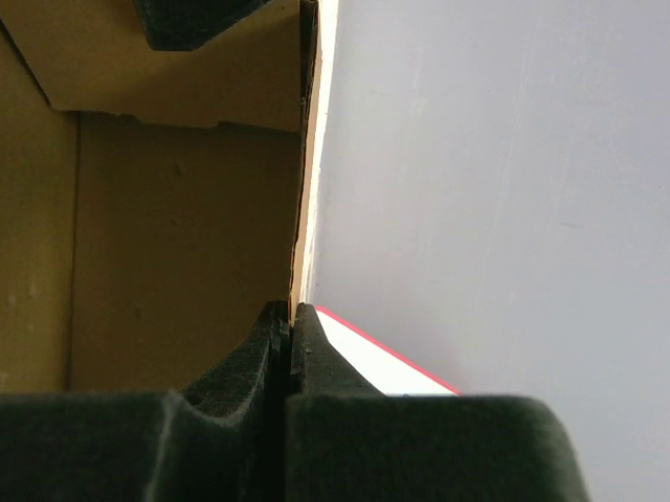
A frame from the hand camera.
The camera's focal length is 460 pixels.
Depth check: is the spot at (2, 284) in front of the spot at (449, 40) from the camera's point of view?
Answer: yes
Tell me: the spot at (121, 464) or the spot at (663, 291), which is nearer the camera?
Answer: the spot at (121, 464)
What's the depth of the spot at (595, 364) in this frame?
Answer: 62.8 cm
